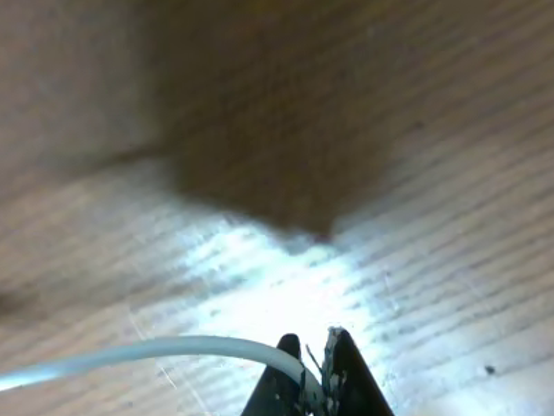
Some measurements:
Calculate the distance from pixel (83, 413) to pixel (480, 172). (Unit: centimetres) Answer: 13.6
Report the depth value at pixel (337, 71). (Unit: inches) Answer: 4.0
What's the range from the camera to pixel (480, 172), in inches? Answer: 4.3
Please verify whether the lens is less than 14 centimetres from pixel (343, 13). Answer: yes
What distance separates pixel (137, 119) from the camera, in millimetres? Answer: 108
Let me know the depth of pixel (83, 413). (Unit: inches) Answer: 5.5
